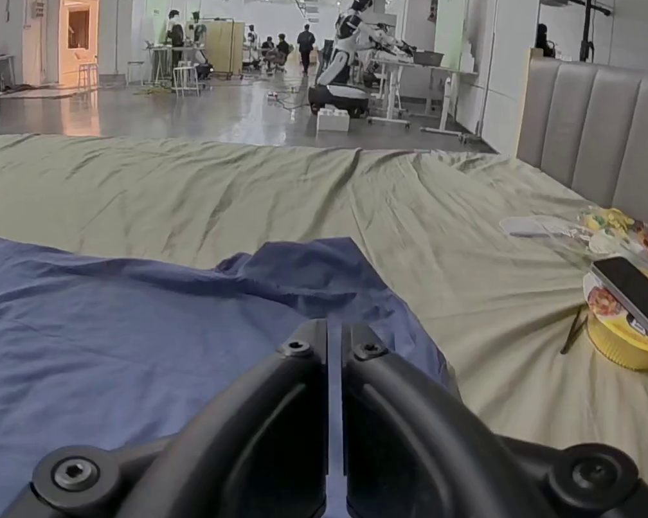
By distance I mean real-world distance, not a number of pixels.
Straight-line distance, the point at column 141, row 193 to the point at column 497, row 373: 687 millimeters.
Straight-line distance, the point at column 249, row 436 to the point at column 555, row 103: 1120 millimeters.
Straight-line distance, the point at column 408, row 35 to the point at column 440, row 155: 5010 millimeters.
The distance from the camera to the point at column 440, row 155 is 1059 millimeters.
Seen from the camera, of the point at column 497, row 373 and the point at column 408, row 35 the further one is the point at column 408, row 35.
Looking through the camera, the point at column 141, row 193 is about 679 millimeters away.
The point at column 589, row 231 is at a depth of 604 millimeters.
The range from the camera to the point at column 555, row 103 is 836 millimeters.
